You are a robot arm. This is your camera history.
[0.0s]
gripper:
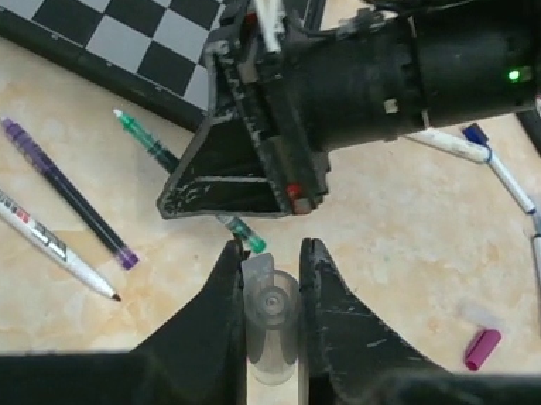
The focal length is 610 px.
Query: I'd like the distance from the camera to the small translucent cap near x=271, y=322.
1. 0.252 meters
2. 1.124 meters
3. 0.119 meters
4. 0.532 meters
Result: 3
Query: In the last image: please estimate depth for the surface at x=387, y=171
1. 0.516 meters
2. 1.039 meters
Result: 1
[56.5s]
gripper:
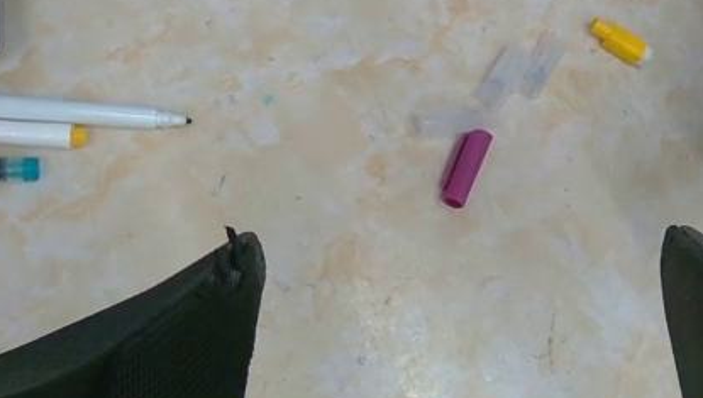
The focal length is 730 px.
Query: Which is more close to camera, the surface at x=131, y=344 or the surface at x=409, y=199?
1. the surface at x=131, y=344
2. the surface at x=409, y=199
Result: 1
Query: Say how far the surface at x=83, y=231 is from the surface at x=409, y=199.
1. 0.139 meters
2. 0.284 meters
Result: 1
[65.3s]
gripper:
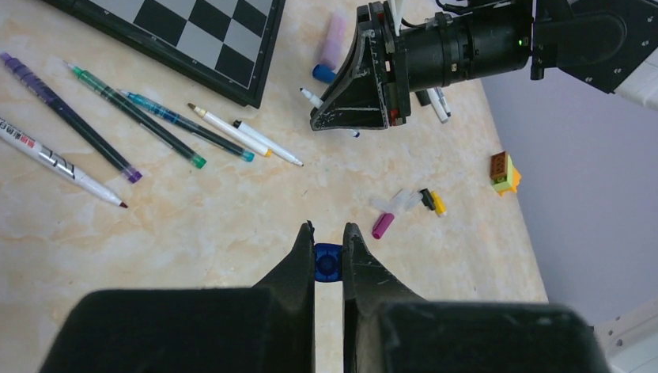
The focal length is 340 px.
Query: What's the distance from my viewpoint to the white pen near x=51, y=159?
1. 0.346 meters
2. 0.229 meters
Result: 2
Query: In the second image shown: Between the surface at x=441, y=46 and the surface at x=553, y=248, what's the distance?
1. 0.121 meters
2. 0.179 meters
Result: 1
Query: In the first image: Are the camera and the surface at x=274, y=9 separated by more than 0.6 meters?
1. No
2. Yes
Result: 1
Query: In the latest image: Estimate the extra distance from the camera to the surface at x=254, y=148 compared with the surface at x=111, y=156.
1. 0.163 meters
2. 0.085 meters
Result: 2
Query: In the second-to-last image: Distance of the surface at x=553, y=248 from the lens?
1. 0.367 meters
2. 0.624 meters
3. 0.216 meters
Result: 1
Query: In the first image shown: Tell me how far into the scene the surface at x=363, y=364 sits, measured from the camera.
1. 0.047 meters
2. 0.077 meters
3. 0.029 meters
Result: 2
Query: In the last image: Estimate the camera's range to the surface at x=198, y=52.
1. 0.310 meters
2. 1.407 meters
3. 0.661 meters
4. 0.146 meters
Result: 1
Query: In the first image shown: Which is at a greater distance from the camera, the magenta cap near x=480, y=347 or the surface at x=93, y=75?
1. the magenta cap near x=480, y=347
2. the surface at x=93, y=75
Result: 1
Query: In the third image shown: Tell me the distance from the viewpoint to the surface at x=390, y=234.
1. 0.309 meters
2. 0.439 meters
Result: 2
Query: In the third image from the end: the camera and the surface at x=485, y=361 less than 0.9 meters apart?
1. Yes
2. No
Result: 1
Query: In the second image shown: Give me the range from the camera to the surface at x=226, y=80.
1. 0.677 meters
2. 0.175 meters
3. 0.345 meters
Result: 3
